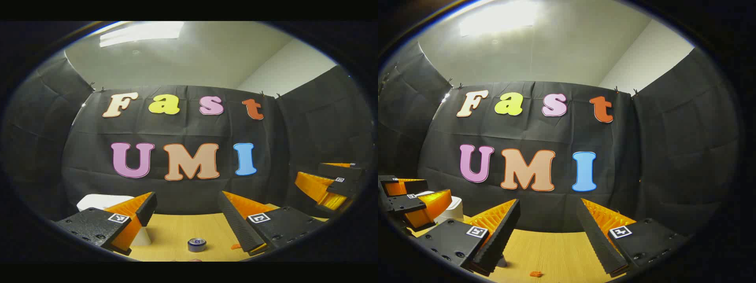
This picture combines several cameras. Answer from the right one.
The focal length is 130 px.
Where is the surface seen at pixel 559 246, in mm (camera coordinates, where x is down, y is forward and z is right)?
(658, 493, -10)

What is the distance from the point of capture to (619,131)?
0.93 meters

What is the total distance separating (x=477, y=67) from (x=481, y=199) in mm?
2232

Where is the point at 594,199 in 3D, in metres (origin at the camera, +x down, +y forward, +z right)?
(0.403, 0.739, 0.184)

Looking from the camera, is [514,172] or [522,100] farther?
[522,100]

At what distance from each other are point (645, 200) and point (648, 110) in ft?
2.57

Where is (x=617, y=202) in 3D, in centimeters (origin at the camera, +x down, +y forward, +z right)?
(45.4, 74.4, 36.6)

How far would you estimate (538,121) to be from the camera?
0.90 metres

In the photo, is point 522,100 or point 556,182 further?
point 522,100

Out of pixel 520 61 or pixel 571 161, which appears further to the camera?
pixel 520 61

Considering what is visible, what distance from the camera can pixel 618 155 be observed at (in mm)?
857

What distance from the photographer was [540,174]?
759 millimetres

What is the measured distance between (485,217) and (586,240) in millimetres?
821

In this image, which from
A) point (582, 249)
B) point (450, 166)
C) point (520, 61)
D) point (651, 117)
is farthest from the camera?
point (520, 61)

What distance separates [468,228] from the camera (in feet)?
0.16

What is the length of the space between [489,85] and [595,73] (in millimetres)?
1876

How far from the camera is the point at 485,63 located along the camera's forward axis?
55.96 inches

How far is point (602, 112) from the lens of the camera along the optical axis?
3.246ft

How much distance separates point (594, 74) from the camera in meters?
2.13

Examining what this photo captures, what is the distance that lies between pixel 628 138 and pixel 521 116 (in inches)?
32.35

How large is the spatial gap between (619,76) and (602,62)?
52.9cm

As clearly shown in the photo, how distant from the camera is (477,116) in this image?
0.85 m

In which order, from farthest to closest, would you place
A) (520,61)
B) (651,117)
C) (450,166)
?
(520,61) → (651,117) → (450,166)
